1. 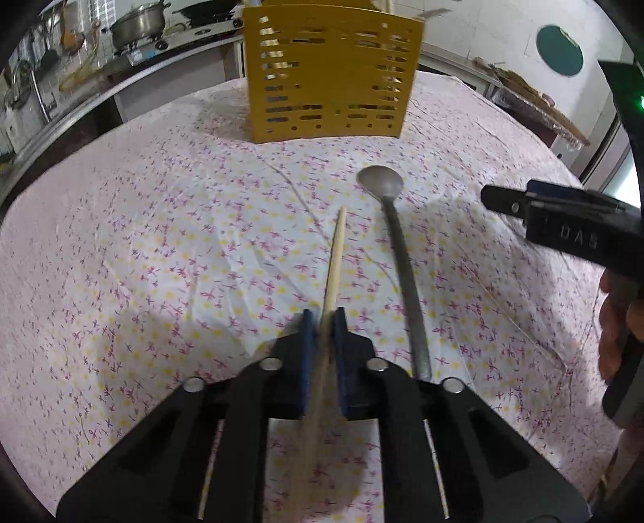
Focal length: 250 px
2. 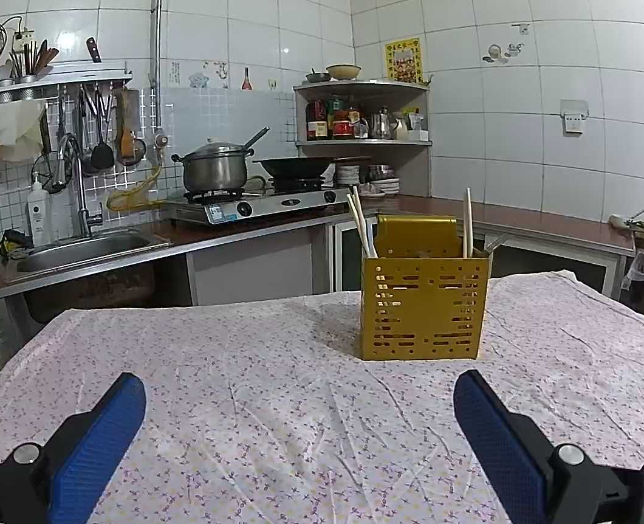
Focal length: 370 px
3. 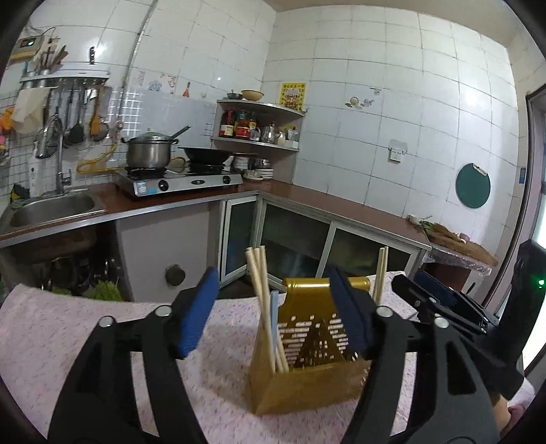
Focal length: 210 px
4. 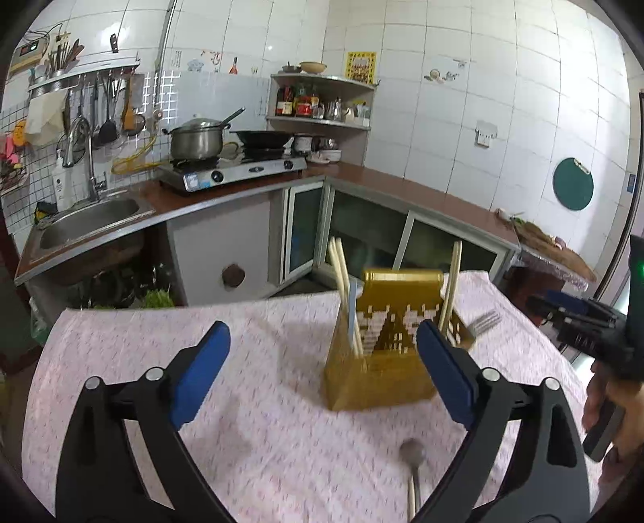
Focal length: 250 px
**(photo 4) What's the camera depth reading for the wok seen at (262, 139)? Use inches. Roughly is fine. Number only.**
46

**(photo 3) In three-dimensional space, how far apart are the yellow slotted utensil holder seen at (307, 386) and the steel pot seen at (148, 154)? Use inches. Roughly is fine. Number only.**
41

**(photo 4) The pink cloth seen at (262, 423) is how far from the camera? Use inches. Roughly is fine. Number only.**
10

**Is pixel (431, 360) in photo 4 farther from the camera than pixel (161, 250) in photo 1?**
no

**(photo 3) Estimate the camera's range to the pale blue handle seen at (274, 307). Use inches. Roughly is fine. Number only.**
7

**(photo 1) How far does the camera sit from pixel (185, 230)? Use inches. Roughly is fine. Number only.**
6

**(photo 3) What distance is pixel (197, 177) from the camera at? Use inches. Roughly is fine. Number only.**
41

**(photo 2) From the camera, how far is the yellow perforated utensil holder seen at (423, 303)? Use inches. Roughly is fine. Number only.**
17

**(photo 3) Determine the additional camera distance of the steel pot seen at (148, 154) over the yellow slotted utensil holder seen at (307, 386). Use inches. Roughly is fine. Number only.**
28

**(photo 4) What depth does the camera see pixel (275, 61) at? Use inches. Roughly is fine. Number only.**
52

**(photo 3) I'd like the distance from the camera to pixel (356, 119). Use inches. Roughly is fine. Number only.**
58

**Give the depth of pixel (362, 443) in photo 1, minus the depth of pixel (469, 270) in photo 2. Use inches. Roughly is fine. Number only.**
-13

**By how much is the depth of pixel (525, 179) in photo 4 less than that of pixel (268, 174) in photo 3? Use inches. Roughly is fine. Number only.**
29

